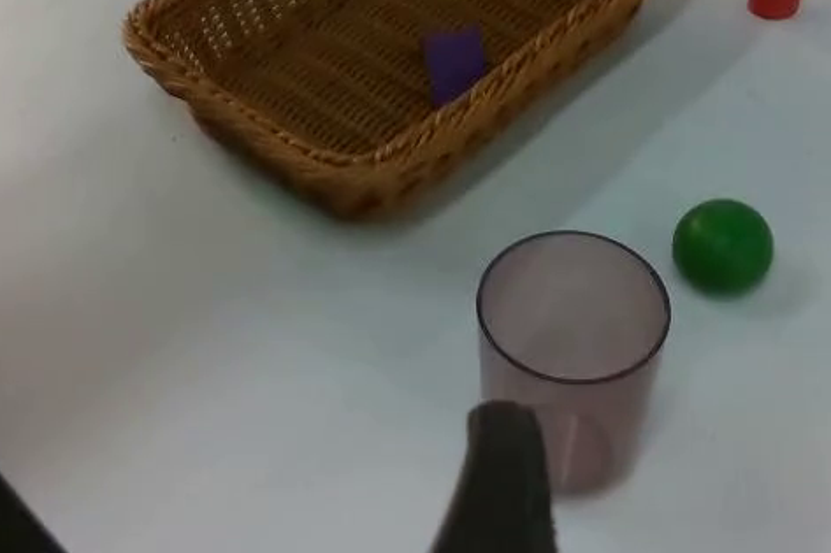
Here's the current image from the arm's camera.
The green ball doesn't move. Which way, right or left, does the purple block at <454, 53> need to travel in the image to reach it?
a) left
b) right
b
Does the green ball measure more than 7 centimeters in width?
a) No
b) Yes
a
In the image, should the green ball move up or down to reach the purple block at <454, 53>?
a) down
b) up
b
